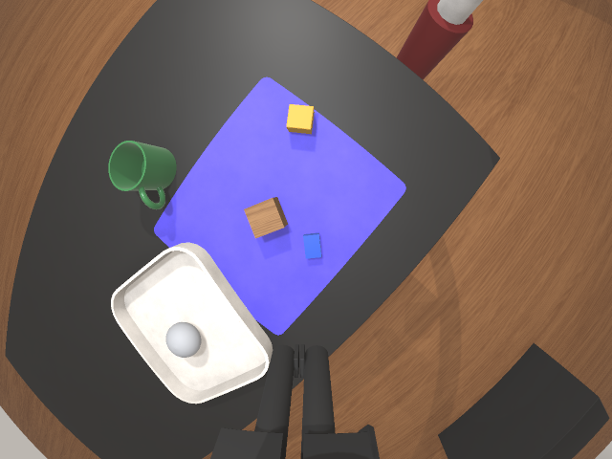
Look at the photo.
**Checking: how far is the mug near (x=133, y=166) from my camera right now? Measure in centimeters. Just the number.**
42.2

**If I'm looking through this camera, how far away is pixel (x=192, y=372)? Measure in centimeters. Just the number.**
49.7

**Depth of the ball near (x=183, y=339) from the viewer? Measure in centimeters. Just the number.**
42.5

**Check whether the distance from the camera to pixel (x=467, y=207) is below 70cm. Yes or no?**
No.

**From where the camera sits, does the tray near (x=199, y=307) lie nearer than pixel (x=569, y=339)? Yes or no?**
Yes.

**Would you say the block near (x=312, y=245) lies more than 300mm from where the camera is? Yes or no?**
Yes.

